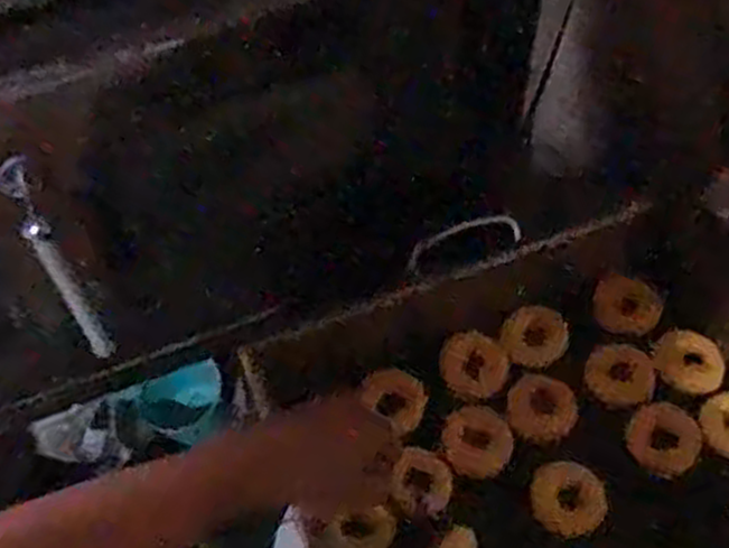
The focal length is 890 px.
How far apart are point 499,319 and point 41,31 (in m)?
0.527

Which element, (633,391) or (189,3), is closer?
(189,3)

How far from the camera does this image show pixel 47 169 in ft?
2.714

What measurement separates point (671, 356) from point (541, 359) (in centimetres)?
13.4

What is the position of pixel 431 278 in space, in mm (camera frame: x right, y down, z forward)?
(71, 5, 942)

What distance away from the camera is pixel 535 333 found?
3.113 ft

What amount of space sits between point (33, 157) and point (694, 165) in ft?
2.160

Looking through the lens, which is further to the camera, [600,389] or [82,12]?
[600,389]

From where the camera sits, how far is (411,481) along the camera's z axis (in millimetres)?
899

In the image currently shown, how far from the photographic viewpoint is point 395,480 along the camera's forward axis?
2.947 ft

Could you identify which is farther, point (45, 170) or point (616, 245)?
point (616, 245)

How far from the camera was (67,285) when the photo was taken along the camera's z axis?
88.1 centimetres

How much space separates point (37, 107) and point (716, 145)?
66.6cm

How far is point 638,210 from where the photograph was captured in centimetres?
94.4

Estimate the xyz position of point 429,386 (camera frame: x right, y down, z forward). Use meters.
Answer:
(0.068, 0.117, 0.937)

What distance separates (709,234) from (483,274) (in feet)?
0.781

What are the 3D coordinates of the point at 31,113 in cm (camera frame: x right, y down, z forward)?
(-29.5, -14.2, 79.5)

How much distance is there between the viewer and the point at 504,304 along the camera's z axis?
3.122 ft

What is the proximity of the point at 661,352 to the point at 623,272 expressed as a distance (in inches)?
3.62

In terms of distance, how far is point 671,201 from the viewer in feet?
3.068

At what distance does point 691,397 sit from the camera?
0.921 m
